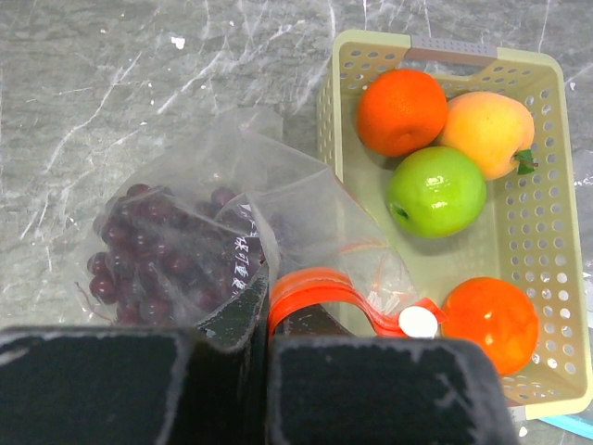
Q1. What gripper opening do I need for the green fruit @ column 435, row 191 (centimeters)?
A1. Something like 7.8 centimeters.

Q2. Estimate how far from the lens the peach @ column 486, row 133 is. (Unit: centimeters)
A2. It's roughly 30.2 centimeters from the lens.

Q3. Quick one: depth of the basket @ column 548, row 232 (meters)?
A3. Roughly 0.315 meters from the viewpoint.

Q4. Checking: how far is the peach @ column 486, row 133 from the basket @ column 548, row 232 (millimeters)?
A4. About 104 millimeters, straight-line.

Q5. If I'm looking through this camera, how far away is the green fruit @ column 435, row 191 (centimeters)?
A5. Approximately 28.7 centimeters.

